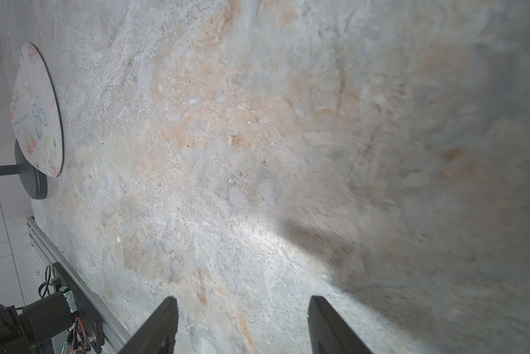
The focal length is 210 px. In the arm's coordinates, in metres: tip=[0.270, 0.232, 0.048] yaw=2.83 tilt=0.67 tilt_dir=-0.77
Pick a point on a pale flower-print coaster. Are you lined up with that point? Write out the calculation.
Pale flower-print coaster: pixel (38, 110)
Spot straight below the gripper: (280, 265)
Offset right in the image ≈ -0.418 m
Offset up in the image ≈ 0.109 m
Image right, in the arm's axes = (cos(yaw), sin(yaw)) = (cos(2.83), sin(2.83)) = (-0.952, 0.307)
Image up, in the arm's axes = (-sin(yaw), cos(yaw)) = (-0.307, -0.952)
Move = offset right × image right + offset up × image up = -0.418 × (-0.952, 0.307) + 0.109 × (-0.307, -0.952) = (0.364, -0.232) m
Goal = tip + move = (0.270, 0.232) + (0.364, -0.232) = (0.634, 0.000) m
Distance to move = √(0.364² + (-0.232)²) = 0.432 m
Lined up (within 0.02 m)? 0.432 ≥ 0.02, so no
